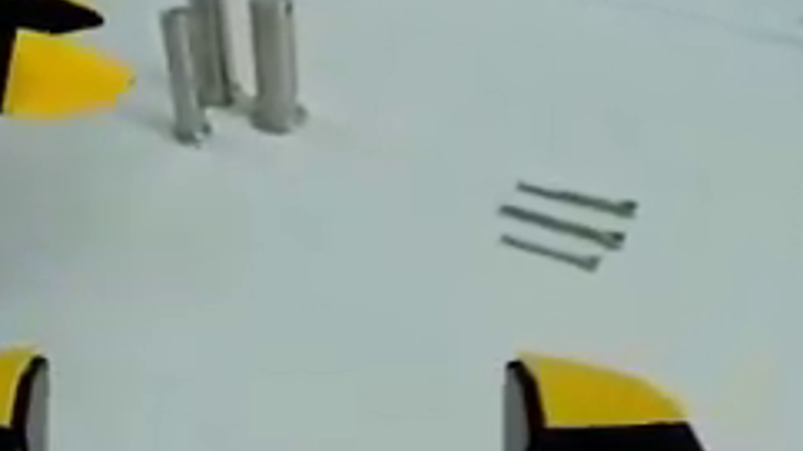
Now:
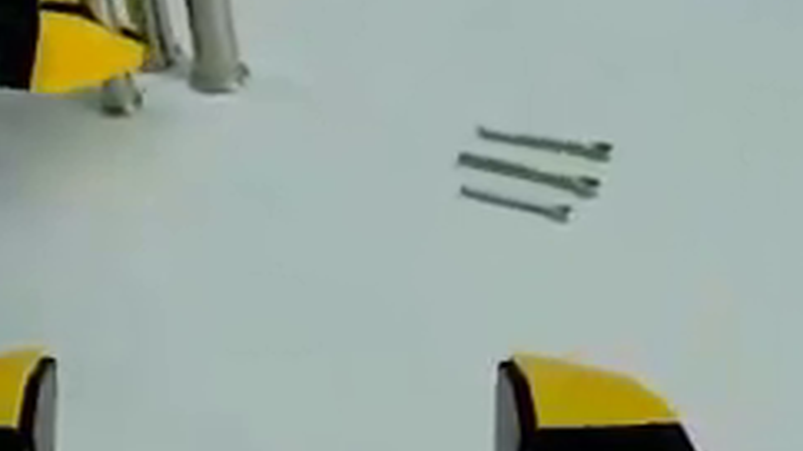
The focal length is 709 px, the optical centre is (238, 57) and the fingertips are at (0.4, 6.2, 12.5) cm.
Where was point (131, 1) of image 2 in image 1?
[202, 40]
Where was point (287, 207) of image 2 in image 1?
[339, 244]
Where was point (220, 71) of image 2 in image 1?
[279, 111]
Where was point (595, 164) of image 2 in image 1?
[622, 219]
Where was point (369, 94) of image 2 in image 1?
[415, 142]
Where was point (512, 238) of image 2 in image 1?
[543, 283]
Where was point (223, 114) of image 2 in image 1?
[278, 152]
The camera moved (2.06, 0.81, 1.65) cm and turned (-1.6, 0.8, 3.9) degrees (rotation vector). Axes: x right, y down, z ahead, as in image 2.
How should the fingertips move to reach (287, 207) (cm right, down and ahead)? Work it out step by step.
Match in image 1: (339, 244)
Lens distortion: too large to triangulate
Depth: about 24.0 cm
Right of the camera = (x - centre x) * depth / focal length = (287 - 238) * 24.0 / 709 = 1.7 cm
Down from the camera = (y - centre y) * depth / focal length = (207 - 57) * 24.0 / 709 = 5.1 cm
Offset = (right, down, depth) - fingertips = (1.7, 5.1, 24.0) - (0.4, 6.2, 12.5) = (1.3, -1.1, 11.5) cm
Between the fingers? no
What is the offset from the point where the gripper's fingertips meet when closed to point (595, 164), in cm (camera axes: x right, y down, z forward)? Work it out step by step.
Match in image 1: (622, 219)
Lens distortion: too large to triangulate
Depth: about 23.3 cm
Right of the camera: about 13.0 cm
Down from the camera: about 3.9 cm
Offset = (right, down, depth) - fingertips = (13.0, 3.9, 23.3) - (0.4, 6.2, 12.5) = (12.6, -2.3, 10.8) cm
Between the fingers? no
